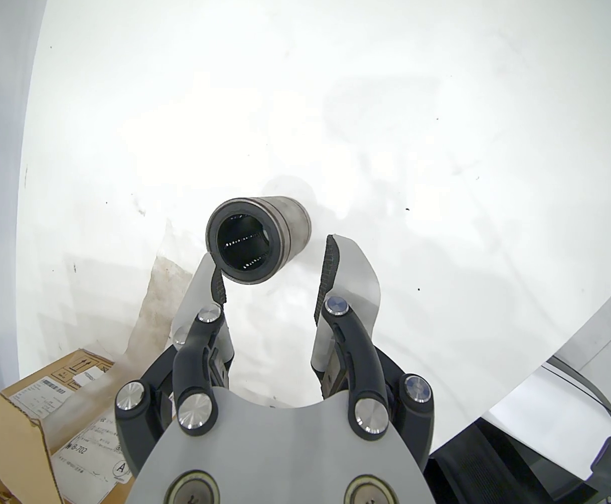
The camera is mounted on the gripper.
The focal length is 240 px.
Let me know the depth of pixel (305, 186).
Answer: about 19.0 cm
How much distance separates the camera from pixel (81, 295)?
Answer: about 30.4 cm
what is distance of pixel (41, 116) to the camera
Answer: about 25.2 cm
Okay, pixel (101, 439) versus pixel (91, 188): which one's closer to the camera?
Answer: pixel (101, 439)
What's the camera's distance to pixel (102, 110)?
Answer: about 22.7 cm
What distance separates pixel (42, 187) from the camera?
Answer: about 27.9 cm
